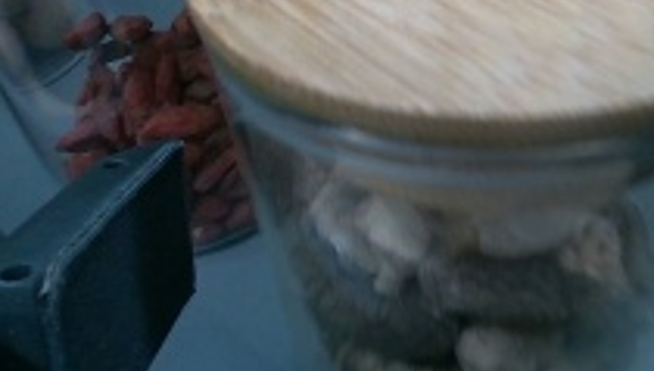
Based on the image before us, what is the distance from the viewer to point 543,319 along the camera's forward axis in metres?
0.076

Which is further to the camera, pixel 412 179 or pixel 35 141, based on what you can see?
pixel 35 141

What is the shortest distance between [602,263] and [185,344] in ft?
0.319

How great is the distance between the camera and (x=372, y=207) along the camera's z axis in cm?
6.6

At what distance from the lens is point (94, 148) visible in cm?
13.9

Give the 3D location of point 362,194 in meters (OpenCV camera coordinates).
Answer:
(0.004, 0.001, 0.065)

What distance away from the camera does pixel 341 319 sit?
8.7 centimetres

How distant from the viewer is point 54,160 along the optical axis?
5.79 inches

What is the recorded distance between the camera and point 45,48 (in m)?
0.122

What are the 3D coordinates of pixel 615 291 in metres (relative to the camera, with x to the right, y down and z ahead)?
(0.032, 0.012, 0.074)

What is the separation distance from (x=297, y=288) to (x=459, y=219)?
0.109ft

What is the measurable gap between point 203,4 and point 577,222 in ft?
0.136

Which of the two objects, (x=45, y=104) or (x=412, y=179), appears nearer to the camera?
(x=412, y=179)

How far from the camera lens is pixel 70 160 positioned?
0.144 metres

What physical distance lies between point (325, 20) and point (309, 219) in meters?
0.023

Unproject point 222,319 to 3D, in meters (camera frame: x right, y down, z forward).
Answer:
(-0.021, 0.028, 0.147)

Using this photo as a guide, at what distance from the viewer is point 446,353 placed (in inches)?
3.33

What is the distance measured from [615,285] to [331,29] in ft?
0.138

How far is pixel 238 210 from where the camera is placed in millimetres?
153

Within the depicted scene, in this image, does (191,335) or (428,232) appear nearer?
(428,232)
